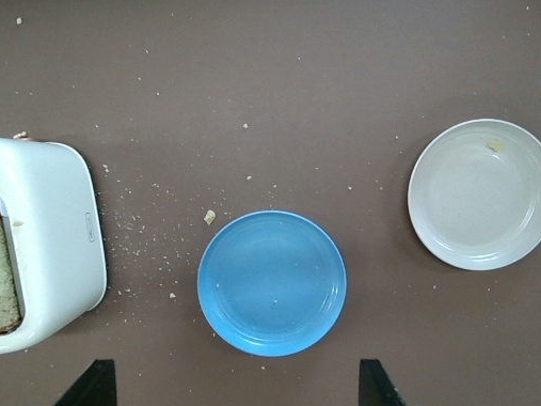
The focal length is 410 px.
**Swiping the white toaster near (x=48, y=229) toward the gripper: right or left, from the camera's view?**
right

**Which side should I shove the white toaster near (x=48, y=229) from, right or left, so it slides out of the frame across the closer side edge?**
right

